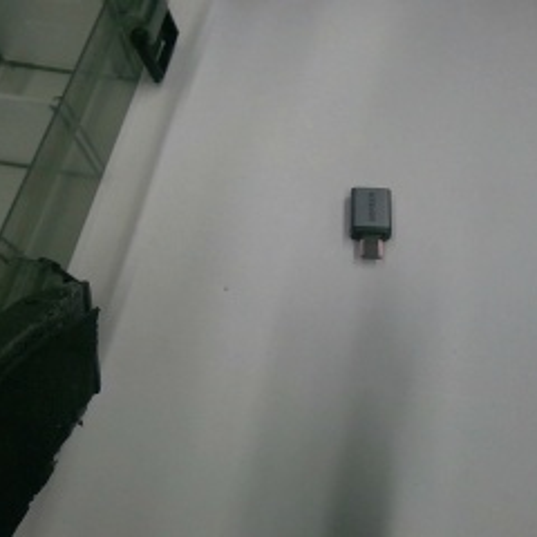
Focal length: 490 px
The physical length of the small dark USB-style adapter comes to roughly 1.0 inches.
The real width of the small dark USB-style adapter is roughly 0.5 inches.
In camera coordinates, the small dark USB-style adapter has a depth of 6.8 inches.
